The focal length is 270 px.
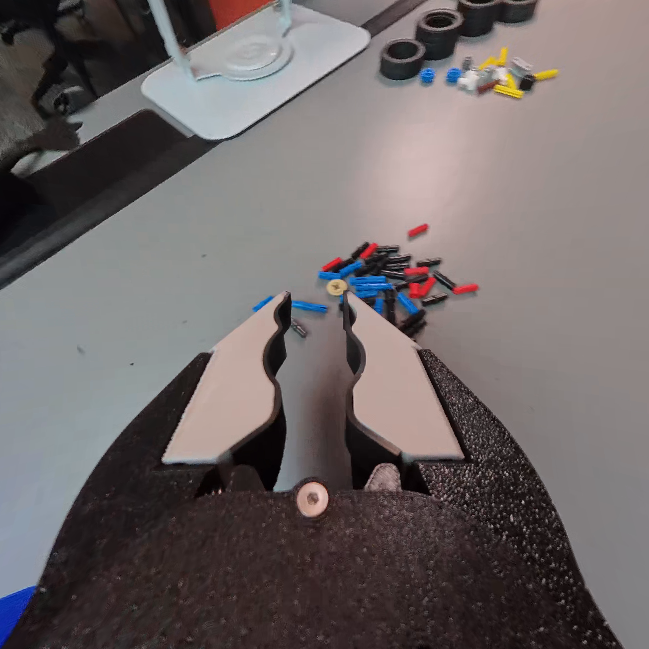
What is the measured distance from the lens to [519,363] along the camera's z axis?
15.8cm

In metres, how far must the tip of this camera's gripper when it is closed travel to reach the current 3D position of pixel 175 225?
0.157

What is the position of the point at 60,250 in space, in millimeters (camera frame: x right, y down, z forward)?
(-218, -61, 225)

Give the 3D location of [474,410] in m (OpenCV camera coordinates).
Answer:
(0.041, 0.024, 0.074)

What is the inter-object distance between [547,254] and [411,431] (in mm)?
187

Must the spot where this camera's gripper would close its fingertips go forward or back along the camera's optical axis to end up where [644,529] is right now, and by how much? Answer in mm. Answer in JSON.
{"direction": "back", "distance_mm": 28}

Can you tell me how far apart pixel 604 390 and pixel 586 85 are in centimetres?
27.6

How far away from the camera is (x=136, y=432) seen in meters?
0.068

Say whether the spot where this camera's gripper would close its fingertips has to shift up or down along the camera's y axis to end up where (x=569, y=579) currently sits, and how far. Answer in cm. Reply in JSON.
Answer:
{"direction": "down", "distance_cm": 5.7}

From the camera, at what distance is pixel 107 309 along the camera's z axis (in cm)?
19.8

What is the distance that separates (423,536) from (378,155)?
26.2 centimetres

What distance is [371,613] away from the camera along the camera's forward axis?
39 millimetres

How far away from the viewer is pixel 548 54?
0.860 feet

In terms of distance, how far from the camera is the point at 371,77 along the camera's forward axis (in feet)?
0.908

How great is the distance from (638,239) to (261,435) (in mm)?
264

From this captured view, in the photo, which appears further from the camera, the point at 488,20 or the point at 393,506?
the point at 488,20

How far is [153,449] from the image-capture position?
0.210 feet

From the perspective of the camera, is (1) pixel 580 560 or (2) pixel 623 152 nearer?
(1) pixel 580 560

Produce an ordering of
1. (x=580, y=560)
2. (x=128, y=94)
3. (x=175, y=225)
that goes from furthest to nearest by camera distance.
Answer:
(x=128, y=94), (x=175, y=225), (x=580, y=560)

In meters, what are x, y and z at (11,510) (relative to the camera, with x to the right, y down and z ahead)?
(-0.174, 0.104, 0.152)

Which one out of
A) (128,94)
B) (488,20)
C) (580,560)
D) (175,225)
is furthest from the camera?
(128,94)

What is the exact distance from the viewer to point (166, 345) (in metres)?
0.183

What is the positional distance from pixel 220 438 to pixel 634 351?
22.0 centimetres

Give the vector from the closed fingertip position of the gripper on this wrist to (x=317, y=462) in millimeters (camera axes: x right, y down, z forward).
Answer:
(-4, 90, -5)

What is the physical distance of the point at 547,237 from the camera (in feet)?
0.616

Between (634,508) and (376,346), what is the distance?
6.02 inches

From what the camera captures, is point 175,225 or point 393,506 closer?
point 393,506
